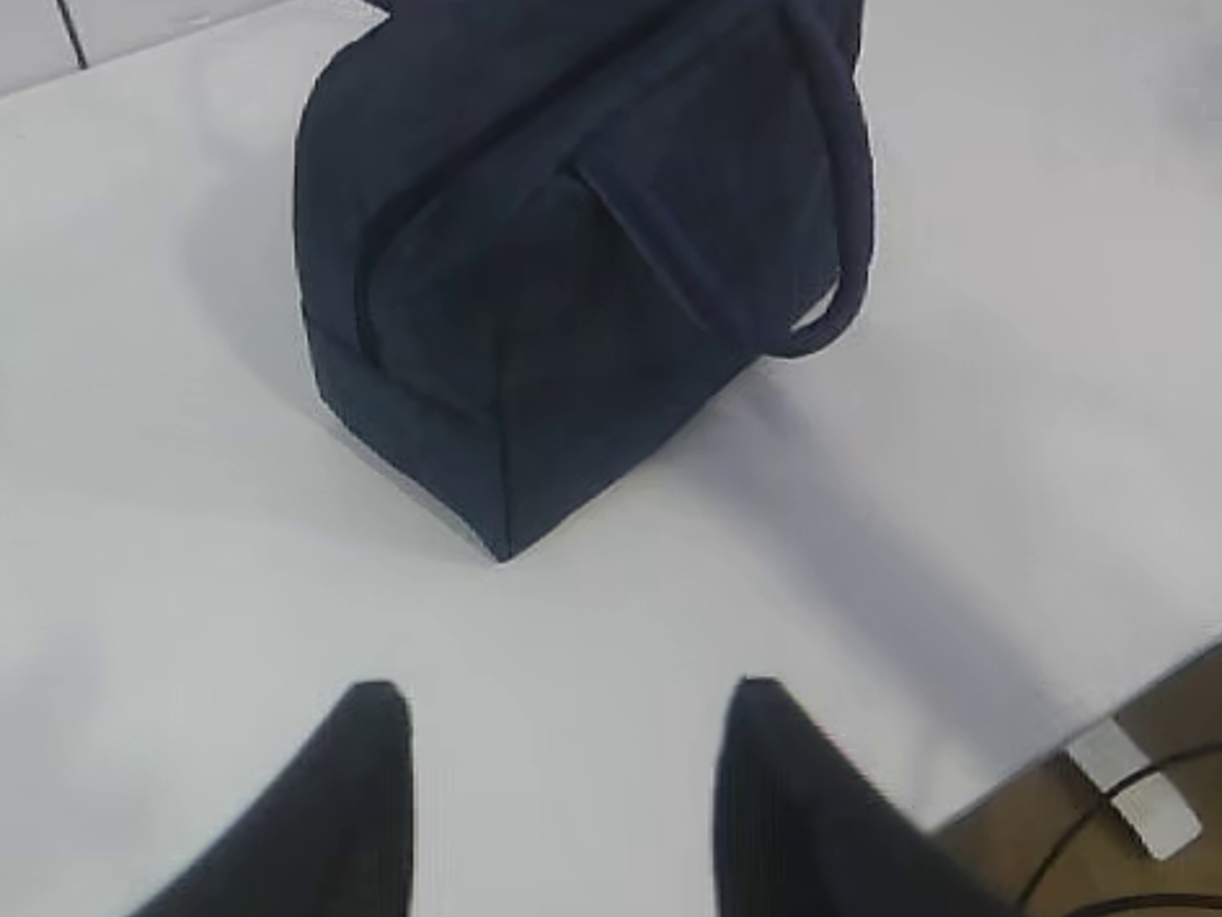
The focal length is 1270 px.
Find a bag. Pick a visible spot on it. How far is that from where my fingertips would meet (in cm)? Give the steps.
Where the fingertips would meet: at (569, 811), depth ≈ 12.0 cm
Bag: at (579, 197), depth ≈ 38.9 cm
Ahead = object depth - fingertip depth = 38.9 - 12.0 = 26.9 cm
Right of the fingertips ≈ 0.9 cm
Down from the fingertips ≈ -10.8 cm
Total distance = sqrt(ahead^2 + right^2 + down^2) = sqrt(26.9^2 + 0.9^2 + (-10.8)^2) = 29.0 cm
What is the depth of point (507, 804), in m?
0.453
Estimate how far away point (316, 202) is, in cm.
42.3
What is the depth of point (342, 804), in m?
0.092
